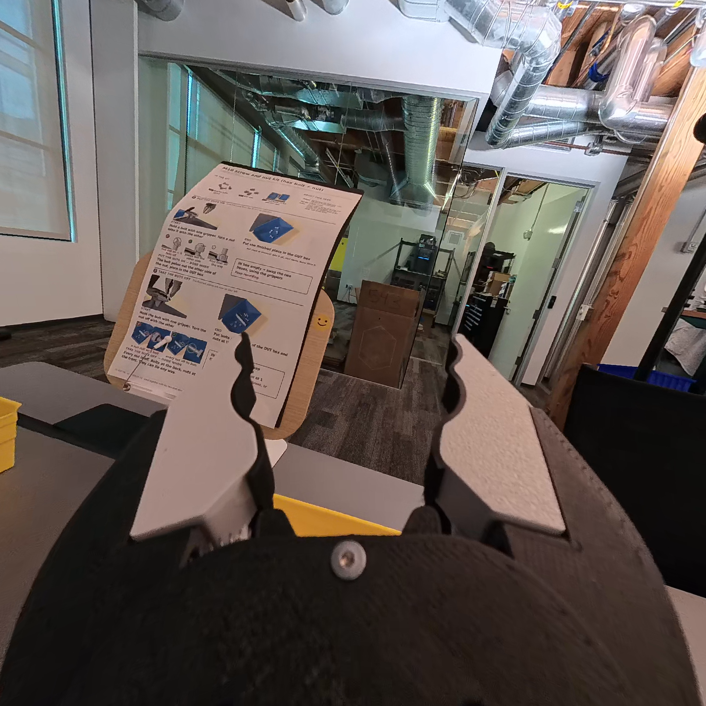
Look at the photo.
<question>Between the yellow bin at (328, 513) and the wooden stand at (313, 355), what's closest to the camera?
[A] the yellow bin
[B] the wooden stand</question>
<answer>[A] the yellow bin</answer>
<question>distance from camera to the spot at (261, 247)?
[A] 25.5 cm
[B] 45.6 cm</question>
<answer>[B] 45.6 cm</answer>
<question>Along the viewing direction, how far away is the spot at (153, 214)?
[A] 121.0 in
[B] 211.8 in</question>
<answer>[A] 121.0 in</answer>
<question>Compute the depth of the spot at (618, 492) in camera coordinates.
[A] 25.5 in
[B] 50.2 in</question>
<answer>[A] 25.5 in</answer>
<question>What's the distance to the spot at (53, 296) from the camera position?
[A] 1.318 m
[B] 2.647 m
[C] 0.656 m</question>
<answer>[B] 2.647 m</answer>
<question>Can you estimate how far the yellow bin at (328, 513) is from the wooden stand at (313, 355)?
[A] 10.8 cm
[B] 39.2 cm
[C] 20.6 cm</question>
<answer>[C] 20.6 cm</answer>
